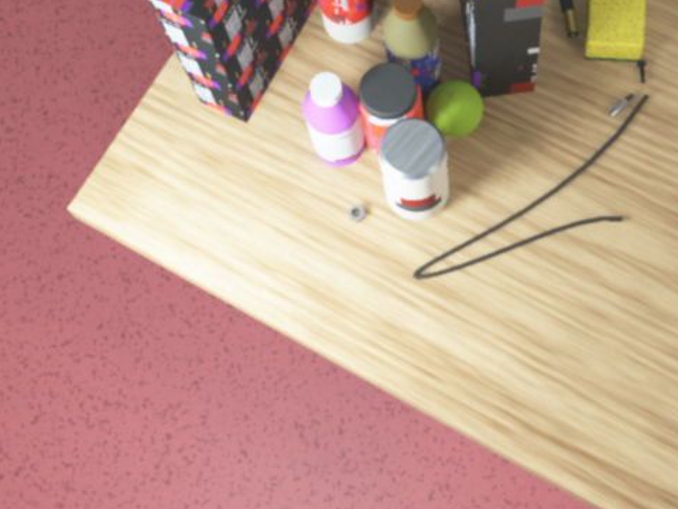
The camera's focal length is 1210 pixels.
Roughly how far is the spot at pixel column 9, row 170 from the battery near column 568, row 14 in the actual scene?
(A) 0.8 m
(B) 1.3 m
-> B
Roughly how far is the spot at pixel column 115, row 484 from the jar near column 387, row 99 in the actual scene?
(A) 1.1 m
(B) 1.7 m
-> A
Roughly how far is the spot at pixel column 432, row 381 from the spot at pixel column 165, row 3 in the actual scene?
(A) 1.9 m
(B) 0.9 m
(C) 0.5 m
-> C
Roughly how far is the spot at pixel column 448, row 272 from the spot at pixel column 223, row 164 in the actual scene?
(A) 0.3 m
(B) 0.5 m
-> A
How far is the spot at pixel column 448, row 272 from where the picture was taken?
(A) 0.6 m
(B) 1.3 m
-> B
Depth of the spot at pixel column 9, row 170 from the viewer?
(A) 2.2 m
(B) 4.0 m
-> A
